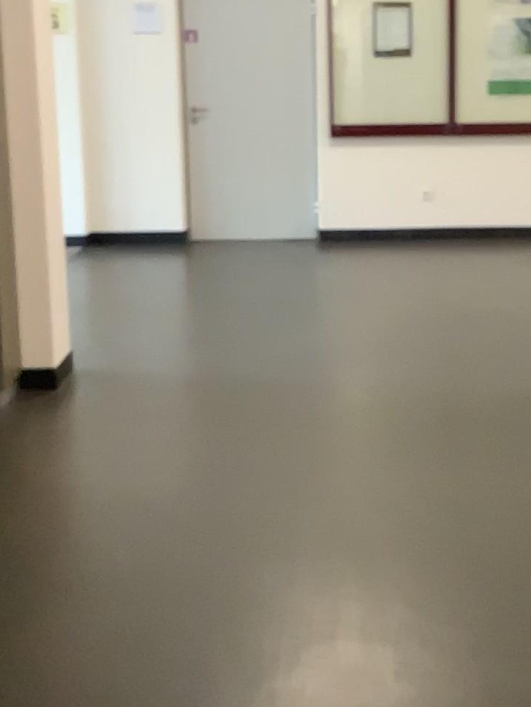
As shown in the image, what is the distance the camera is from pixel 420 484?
3969mm

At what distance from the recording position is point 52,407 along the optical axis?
4.89 metres

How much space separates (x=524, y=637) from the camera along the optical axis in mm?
2957

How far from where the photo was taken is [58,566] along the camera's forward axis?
3457 millimetres

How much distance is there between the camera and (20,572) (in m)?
3.43

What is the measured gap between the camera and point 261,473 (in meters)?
4.11

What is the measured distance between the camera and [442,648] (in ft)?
9.58

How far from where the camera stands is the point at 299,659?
290cm
